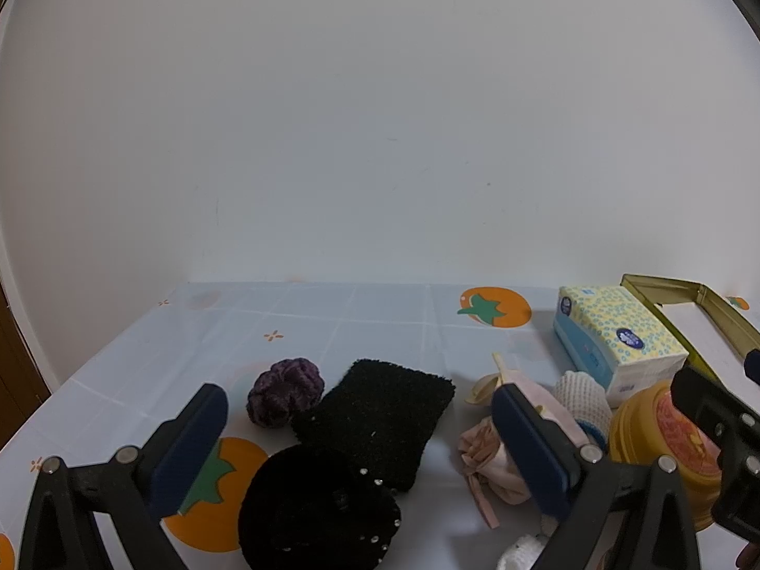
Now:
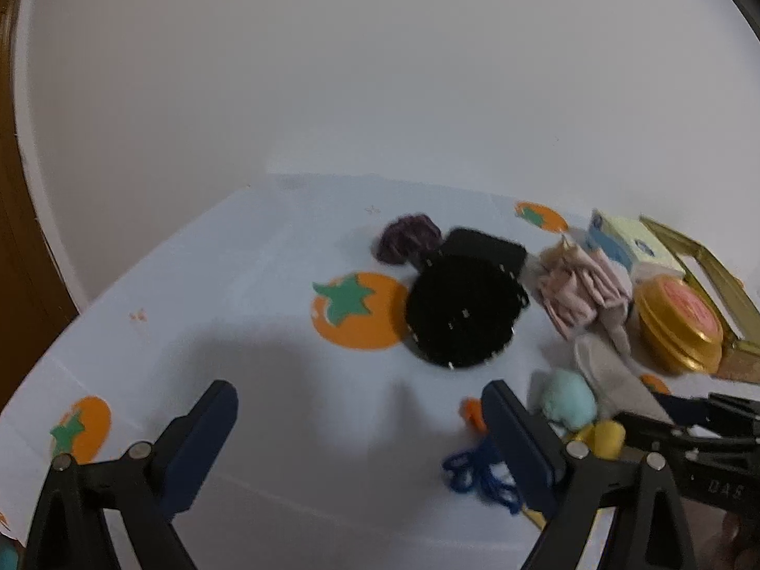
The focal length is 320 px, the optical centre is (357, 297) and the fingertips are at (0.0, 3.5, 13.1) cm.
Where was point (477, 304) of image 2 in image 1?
[317, 528]
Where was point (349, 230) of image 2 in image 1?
[234, 372]
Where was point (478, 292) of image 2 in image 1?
[322, 508]
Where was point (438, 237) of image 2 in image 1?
[314, 393]
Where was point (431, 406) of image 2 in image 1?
out of view
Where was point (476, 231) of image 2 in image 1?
[384, 363]
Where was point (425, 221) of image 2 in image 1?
[300, 371]
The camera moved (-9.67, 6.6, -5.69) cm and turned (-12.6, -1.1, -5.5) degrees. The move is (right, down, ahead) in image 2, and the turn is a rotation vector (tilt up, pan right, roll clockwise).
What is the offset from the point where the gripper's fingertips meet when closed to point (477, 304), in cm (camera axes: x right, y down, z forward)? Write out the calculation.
In image 1: (317, 528)
Lens distortion: too large to triangulate
Depth: about 18.1 cm
Right of the camera: about 7.1 cm
Down from the camera: about 0.4 cm
Offset = (right, down, depth) - fingertips = (7.1, 0.4, 18.1) - (0.0, 3.5, 13.1) = (7.1, -3.1, 5.0) cm
Between the fingers? no
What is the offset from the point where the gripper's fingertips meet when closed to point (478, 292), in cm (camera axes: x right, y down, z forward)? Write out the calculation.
In image 1: (322, 508)
Lens distortion: too large to triangulate
Depth: about 18.5 cm
Right of the camera: about 7.3 cm
Down from the camera: about -0.3 cm
Offset = (right, down, depth) - fingertips = (7.3, -0.3, 18.5) - (0.0, 3.5, 13.1) = (7.3, -3.8, 5.4) cm
Between the fingers? no
